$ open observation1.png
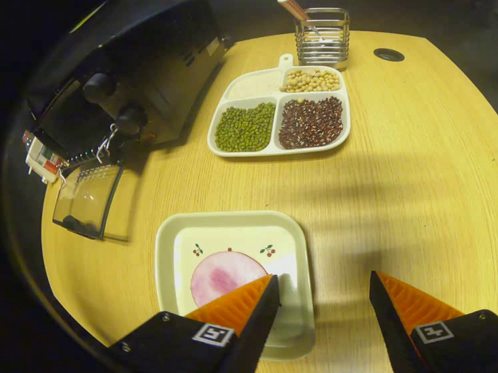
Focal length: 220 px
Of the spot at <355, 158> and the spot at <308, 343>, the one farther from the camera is the spot at <355, 158>.
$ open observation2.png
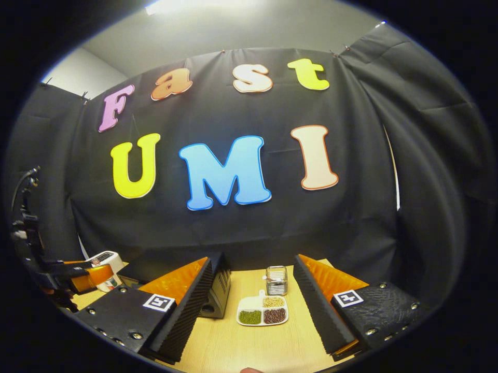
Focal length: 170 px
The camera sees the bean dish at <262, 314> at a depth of 355 millimeters.
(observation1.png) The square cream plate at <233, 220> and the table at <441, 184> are 196 millimeters apart.
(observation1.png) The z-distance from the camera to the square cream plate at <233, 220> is 187 millimeters.
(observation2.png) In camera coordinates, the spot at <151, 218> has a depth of 633 millimeters.
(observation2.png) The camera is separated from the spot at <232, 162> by 622 millimeters.
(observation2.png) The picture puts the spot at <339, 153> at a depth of 622 millimeters.
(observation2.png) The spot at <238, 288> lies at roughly 524 millimeters from the camera.
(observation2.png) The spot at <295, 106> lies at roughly 612 millimeters from the camera.
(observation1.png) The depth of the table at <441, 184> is 136 millimeters.
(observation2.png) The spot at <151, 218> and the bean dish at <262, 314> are 619 millimeters apart.
